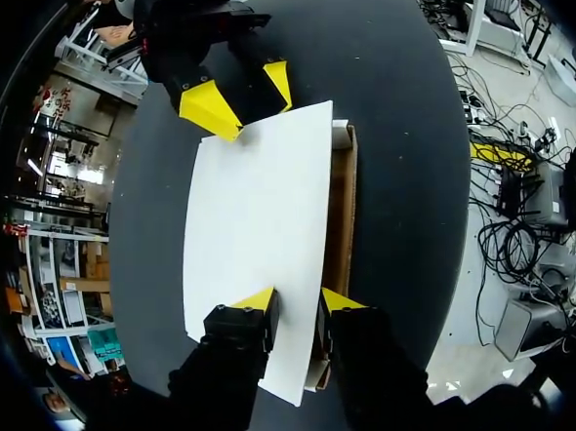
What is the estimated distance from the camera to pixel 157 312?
26.2 centimetres

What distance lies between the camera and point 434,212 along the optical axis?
126 mm

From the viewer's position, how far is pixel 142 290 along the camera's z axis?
0.289m

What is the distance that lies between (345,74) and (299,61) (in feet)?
0.205

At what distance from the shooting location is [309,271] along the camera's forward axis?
0.323 feet

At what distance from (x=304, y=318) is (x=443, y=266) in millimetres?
112

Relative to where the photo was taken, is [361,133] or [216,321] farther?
[361,133]

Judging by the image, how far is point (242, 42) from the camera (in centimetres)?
10.9

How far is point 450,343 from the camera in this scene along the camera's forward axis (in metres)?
0.545

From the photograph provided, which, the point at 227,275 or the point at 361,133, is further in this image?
the point at 361,133

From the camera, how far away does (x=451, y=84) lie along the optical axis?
0.119m

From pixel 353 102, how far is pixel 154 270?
344 mm

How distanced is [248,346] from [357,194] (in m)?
0.130

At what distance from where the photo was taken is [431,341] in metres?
0.113

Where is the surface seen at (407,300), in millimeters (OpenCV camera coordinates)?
(90, 66, 128)

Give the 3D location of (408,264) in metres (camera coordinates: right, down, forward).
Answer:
(0.089, 0.037, 0.131)

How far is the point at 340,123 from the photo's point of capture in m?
0.119

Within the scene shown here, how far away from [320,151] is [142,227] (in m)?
0.337

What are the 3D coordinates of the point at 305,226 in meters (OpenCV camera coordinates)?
(0.008, 0.006, 0.103)

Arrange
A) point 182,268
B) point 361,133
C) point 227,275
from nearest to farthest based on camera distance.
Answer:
point 227,275 → point 361,133 → point 182,268

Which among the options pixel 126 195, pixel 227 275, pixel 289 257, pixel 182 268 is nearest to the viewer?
pixel 289 257

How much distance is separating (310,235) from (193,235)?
0.331 feet
